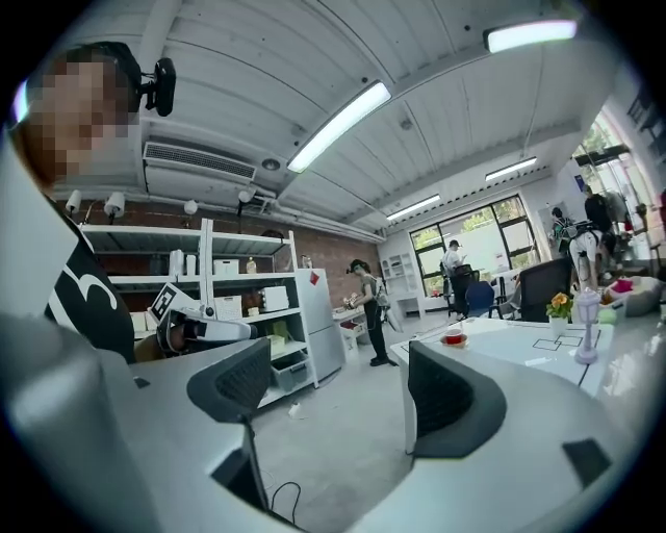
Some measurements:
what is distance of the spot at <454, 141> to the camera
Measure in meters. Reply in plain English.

Around 1.63 m.

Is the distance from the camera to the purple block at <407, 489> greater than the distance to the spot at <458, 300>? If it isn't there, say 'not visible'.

not visible

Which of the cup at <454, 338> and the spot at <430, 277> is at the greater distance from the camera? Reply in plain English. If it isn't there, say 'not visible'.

My answer is the spot at <430, 277>.

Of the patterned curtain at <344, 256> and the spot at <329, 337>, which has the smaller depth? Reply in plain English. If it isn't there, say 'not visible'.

not visible

